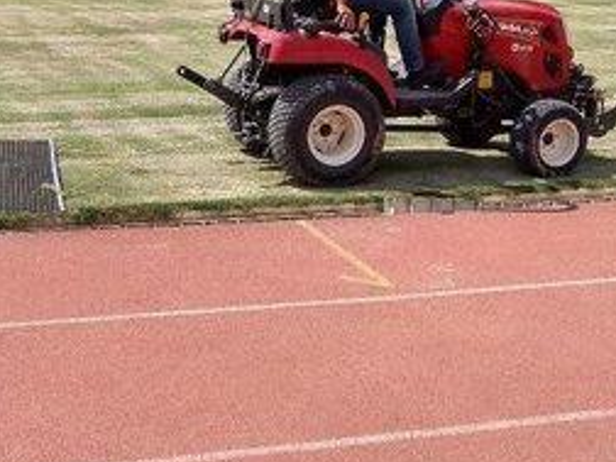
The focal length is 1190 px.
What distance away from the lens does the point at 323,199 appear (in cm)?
804

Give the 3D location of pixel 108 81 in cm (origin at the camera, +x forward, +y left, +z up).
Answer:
(1145, 193, 145)

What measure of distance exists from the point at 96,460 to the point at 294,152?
375 cm

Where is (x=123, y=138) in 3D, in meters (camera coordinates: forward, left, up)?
(9.37, 1.46, 0.73)

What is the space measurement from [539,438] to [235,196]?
3.45 meters

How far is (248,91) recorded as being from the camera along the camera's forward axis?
327 inches

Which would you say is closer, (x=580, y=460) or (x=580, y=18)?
(x=580, y=460)

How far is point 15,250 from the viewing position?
6922 mm

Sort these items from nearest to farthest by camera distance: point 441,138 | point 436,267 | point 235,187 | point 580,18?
point 436,267 < point 235,187 < point 441,138 < point 580,18

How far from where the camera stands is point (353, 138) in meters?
8.23

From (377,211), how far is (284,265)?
1.30 m

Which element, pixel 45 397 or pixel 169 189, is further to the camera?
pixel 169 189

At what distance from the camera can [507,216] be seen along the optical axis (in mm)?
8090

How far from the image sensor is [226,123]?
9.85m

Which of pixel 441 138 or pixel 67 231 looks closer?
pixel 67 231

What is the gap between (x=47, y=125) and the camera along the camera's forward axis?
9.61 metres

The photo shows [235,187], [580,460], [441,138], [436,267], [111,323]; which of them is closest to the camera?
[580,460]

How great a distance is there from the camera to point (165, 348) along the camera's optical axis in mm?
5696

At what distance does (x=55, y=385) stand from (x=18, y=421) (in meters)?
0.37

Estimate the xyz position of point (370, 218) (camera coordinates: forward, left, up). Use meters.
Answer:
(7.88, -0.41, 0.08)

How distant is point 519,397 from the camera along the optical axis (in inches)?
213

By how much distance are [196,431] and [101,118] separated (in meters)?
5.53

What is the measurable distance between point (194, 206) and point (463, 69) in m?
2.34
